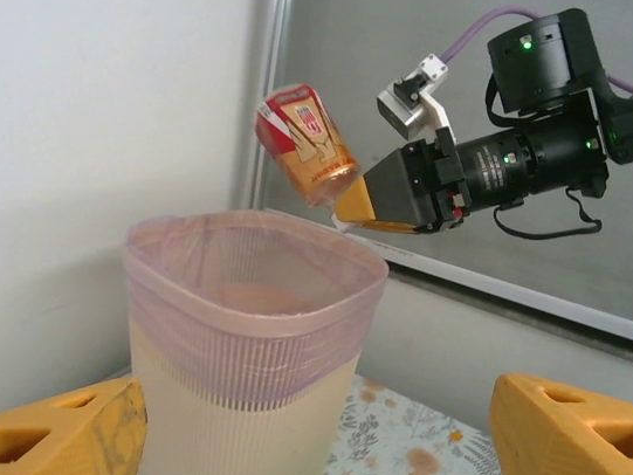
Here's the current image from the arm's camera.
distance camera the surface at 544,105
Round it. 0.34 meters
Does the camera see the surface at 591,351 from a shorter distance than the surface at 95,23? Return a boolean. false
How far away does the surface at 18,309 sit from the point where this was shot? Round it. 0.59 meters
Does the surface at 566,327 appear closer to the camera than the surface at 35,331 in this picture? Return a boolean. false
